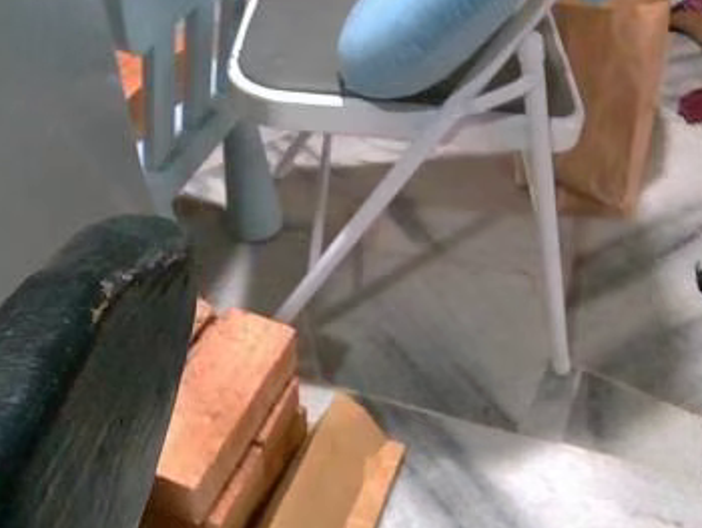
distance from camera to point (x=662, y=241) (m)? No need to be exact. 1.25 meters
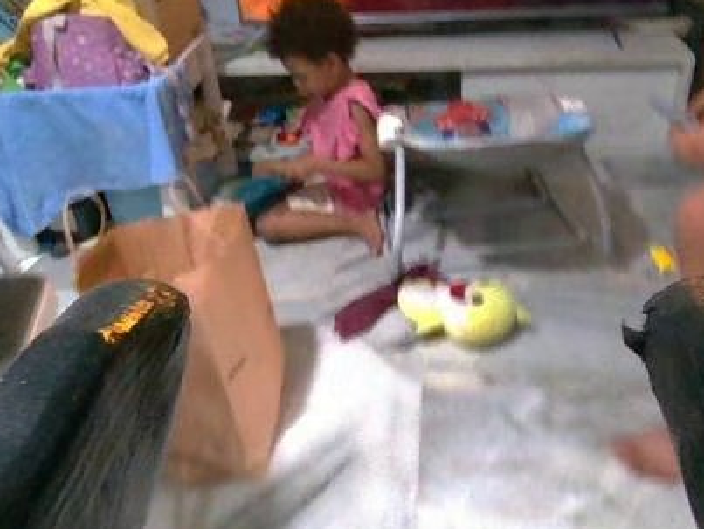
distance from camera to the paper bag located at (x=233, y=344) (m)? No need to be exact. 1.02 meters
